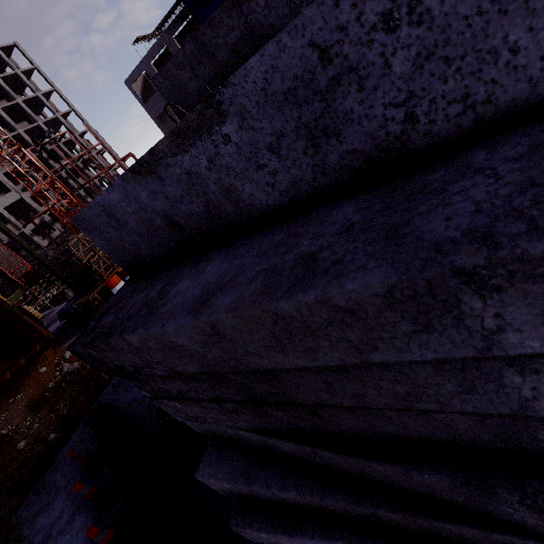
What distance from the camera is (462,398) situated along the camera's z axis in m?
0.88

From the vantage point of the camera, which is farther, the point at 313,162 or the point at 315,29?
the point at 313,162

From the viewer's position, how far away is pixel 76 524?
4048 mm

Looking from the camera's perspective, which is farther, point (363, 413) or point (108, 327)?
point (108, 327)

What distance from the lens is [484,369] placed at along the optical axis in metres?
0.77

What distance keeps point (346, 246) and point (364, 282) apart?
6.8 inches

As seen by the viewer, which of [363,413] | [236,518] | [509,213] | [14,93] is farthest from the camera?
[14,93]

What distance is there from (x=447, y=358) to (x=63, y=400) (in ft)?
29.4

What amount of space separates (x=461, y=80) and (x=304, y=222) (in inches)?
22.2

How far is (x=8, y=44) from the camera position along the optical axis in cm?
4983

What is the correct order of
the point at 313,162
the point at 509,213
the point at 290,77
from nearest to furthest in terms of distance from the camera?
the point at 509,213, the point at 290,77, the point at 313,162

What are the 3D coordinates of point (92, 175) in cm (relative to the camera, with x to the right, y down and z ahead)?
(-3400, -1820, 5592)

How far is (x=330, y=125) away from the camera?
0.96 metres

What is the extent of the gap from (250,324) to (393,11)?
0.88 meters

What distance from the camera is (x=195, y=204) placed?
1387 millimetres

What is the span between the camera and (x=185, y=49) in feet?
8.07

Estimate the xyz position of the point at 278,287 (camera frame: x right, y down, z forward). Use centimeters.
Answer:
(2, 4, 87)

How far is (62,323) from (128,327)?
16.6 metres

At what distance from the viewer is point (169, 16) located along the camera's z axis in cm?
2792

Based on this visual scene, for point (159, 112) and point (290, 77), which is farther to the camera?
point (159, 112)

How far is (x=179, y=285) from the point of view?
1.37 metres

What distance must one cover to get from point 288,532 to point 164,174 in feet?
6.89

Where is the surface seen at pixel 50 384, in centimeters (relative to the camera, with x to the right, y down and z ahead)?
(-673, 342, 891)
